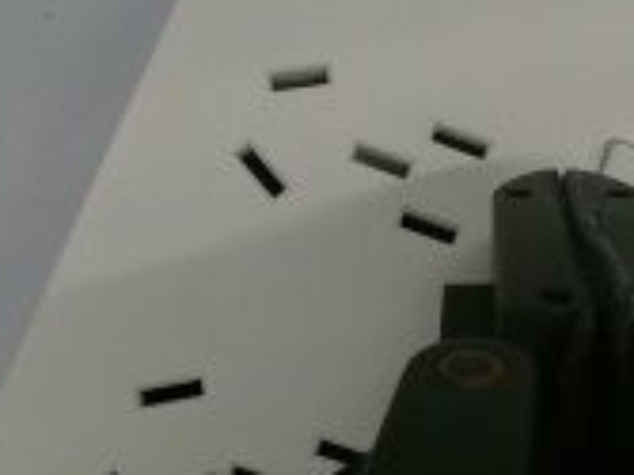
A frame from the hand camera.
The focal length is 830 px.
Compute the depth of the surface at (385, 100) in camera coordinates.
Relative to the camera, the surface at (385, 100) sits at a depth of 4.4 inches.
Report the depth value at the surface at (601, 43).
Relative to the camera, the surface at (601, 43) sits at a depth of 4.4 inches.
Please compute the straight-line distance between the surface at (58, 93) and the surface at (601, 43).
The actual distance between the surface at (58, 93) and the surface at (601, 43) is close to 3.4 inches.
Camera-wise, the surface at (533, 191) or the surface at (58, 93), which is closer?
Measured from the camera, the closer of the surface at (533, 191) and the surface at (58, 93) is the surface at (533, 191).
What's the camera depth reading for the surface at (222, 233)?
The camera depth at the surface at (222, 233) is 4.4 inches.
